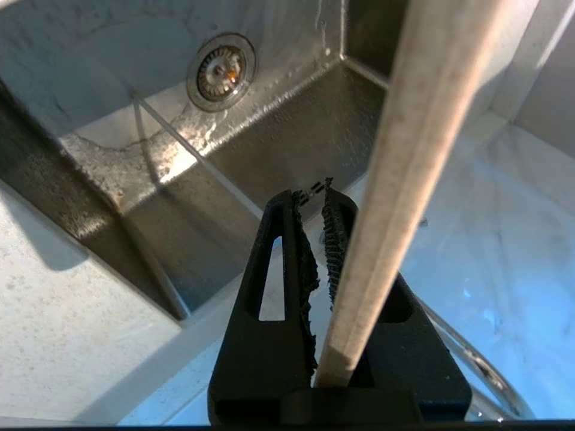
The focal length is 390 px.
Compare the surface at column 52, row 64 with the surface at column 312, row 152: which one is closer to the camera? the surface at column 52, row 64
Would you say the surface at column 339, row 133 lies more than 10 in from where the camera is? Write 1 for yes and 0 for no. 1
Compare the depth of the surface at column 17, row 18 and the surface at column 282, row 52. Which is farther? the surface at column 282, row 52
How far is it from the surface at column 282, row 52 over to the surface at column 478, row 278? 18 in
